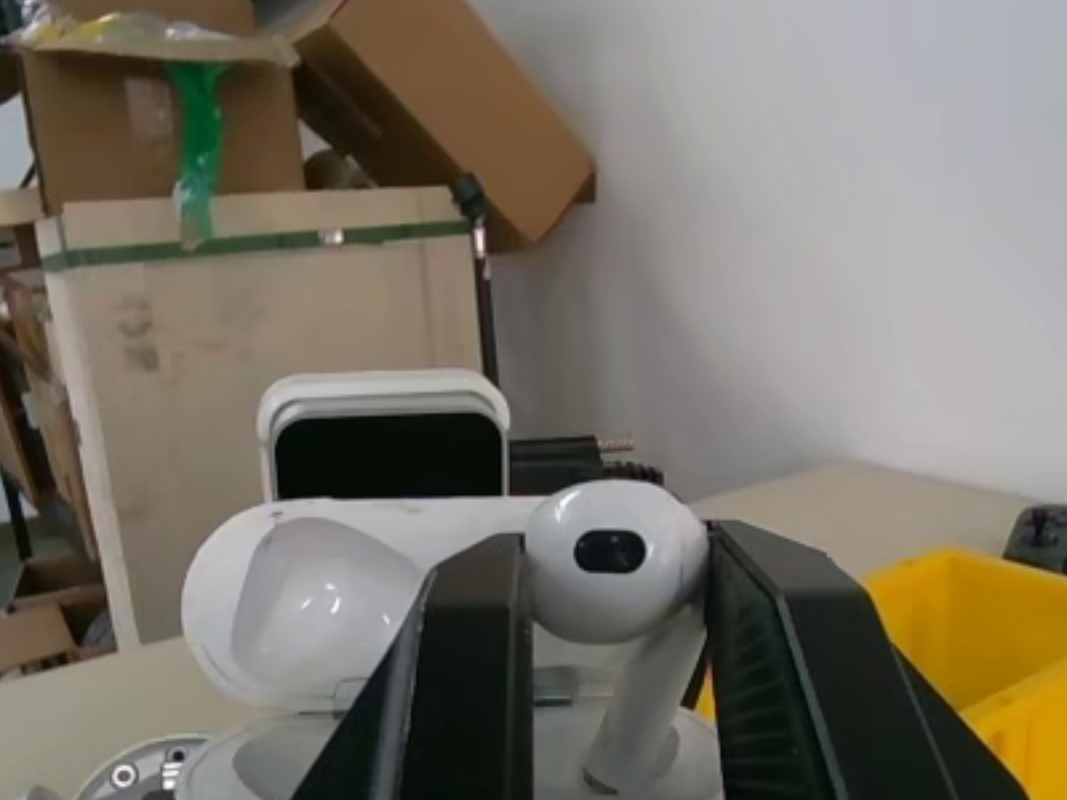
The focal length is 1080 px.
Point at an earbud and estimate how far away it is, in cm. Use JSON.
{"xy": [614, 548], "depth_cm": 9.4}
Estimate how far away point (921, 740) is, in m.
0.067
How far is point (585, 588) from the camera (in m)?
0.094
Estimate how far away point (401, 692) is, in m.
0.070
